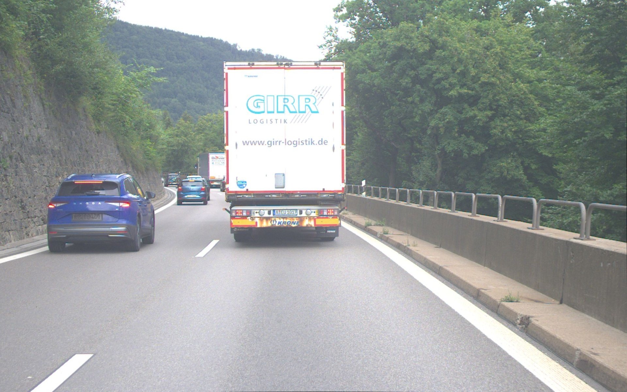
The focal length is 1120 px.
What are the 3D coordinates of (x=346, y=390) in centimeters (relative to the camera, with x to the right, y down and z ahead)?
(25, 140, 797)

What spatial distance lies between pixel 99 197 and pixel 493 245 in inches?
313

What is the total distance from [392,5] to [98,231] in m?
46.5

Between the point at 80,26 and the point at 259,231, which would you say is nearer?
the point at 259,231

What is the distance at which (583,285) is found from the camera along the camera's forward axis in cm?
1158

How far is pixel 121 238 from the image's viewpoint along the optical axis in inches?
844

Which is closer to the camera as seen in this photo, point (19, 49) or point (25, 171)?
point (25, 171)

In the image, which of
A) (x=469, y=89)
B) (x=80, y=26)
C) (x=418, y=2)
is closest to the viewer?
(x=80, y=26)

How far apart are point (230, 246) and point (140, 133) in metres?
33.8

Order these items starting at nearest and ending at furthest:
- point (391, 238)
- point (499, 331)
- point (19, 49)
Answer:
1. point (499, 331)
2. point (391, 238)
3. point (19, 49)

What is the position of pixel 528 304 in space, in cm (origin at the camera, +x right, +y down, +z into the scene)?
(237, 122, 1223)

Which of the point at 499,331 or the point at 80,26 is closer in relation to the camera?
the point at 499,331

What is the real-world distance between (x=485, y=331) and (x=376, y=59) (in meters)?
54.6

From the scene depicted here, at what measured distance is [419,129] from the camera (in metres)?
65.3

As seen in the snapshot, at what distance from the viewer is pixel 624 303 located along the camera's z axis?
10112 mm

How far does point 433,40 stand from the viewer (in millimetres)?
54976

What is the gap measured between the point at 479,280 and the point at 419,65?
131ft

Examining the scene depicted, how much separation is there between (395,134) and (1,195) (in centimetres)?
5308

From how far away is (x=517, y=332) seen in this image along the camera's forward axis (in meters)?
11.0

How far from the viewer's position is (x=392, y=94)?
2899 inches

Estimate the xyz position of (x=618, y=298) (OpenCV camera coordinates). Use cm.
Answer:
(288, 99, 1048)

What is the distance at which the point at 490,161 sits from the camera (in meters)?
58.7

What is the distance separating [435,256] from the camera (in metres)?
19.4
